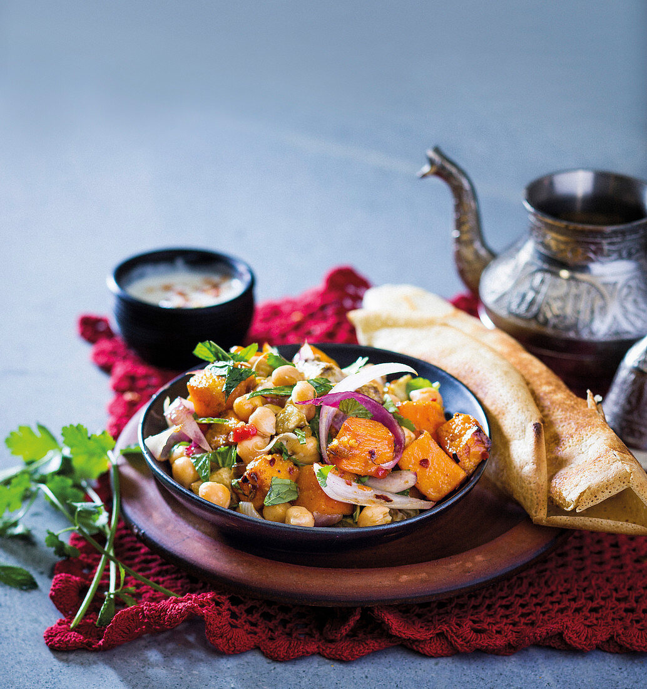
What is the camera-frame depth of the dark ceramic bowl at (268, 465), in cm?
75.4
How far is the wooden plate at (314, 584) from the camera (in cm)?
76.9
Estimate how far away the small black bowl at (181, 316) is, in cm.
91.5
